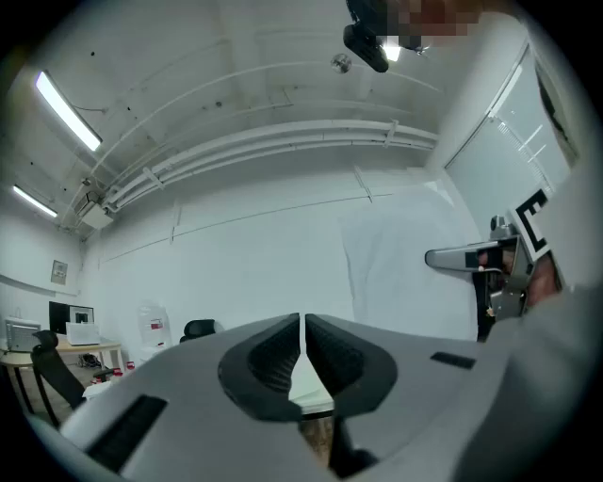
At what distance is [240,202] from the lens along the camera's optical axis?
5.294 ft

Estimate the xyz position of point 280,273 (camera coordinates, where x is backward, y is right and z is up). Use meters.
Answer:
(-1.311, -0.208, -0.294)

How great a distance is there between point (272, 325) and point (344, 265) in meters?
1.312

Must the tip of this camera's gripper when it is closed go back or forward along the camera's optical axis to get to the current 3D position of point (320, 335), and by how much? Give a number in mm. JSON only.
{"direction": "back", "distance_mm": 29}

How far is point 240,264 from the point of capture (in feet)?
4.431

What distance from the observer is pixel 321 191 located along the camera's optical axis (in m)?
1.637

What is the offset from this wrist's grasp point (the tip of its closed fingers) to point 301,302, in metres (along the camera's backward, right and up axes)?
(-1.102, -0.012, -0.487)

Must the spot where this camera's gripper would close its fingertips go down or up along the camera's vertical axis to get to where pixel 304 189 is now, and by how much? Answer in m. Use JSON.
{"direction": "up", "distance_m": 0.689}

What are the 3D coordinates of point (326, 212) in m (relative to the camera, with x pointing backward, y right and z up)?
(-1.530, 0.264, 0.331)

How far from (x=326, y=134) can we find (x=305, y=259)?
1426mm

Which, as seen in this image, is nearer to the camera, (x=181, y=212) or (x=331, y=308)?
(x=331, y=308)

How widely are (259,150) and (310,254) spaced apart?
52.05 inches

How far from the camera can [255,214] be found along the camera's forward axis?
154.8cm

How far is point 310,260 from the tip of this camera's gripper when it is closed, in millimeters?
1245

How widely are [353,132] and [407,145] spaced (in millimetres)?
900

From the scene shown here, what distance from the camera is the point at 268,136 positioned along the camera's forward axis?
1317 mm

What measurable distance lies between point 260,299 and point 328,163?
1.890 meters

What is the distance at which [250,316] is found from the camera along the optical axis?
3.857ft

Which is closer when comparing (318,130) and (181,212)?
(318,130)

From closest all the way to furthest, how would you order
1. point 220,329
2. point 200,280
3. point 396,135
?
point 220,329
point 200,280
point 396,135

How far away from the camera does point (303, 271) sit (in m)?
1.311

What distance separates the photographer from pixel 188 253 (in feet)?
4.610

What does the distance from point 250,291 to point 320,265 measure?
71.1cm

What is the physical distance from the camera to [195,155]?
1.256m

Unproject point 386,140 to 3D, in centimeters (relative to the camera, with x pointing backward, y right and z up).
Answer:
(-146.1, 109.8, 132.7)

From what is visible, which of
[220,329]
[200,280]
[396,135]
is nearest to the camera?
[220,329]

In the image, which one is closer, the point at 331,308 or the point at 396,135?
the point at 331,308
